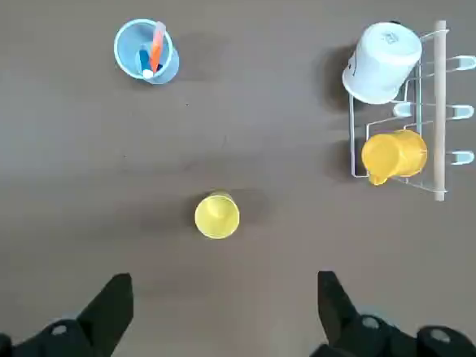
Input: Should a rope on the yellow IKEA cup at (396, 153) be pulled rightwards to centre it in the frame?
(A) no
(B) yes
Output: A
Input: Would pushing the yellow IKEA cup toward the gripper mean moving it rightward in the camera's view?
(A) yes
(B) no
Output: B
Input: If rows were numbered upward starting from the bottom edge, which of the yellow IKEA cup or the white mug would be in a lower-numbered row?
(A) the white mug
(B) the yellow IKEA cup
Output: B
